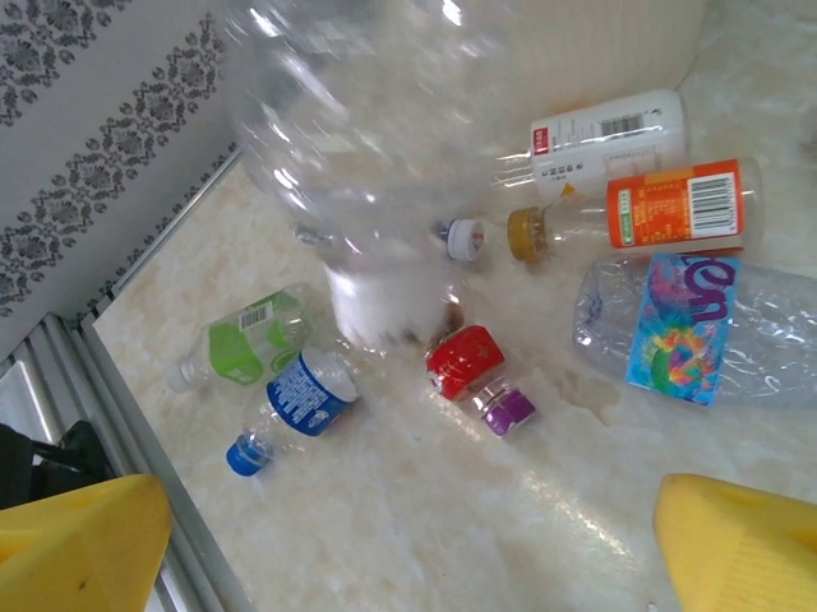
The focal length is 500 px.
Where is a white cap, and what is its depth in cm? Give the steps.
Position in the image: (466, 235)
Opposite edges: (465, 219), (465, 260)
Span in pixels = 260 − 219 = 41 px
Actual span ≈ 3.2 cm
Distance from the camera = focal length × actual span ÷ span in pixels = 500 × 3.2 ÷ 41 = 39.0 cm
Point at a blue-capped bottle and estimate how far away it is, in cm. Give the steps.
Position in the image: (290, 411)
Opposite edges: (266, 385), (315, 440)
Span in pixels = √((315 − 266)² + (440 − 385)²) = 74 px
Actual span ≈ 5.6 cm
Distance from the camera = focal length × actual span ÷ span in pixels = 500 × 5.6 ÷ 74 = 37.8 cm
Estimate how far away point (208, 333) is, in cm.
43.5
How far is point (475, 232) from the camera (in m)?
0.394
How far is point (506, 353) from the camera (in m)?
0.376
